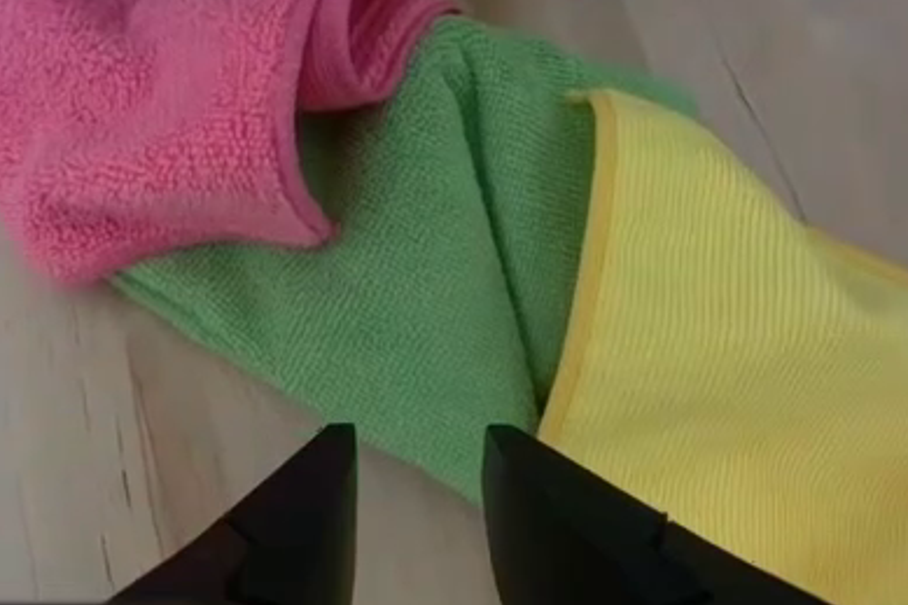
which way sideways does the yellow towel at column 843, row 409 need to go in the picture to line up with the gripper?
left
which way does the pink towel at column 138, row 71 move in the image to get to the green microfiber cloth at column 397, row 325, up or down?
down
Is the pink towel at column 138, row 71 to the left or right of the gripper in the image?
left
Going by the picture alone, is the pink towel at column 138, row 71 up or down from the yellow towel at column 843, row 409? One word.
up
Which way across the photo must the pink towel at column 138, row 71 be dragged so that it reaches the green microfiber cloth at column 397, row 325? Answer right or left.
right
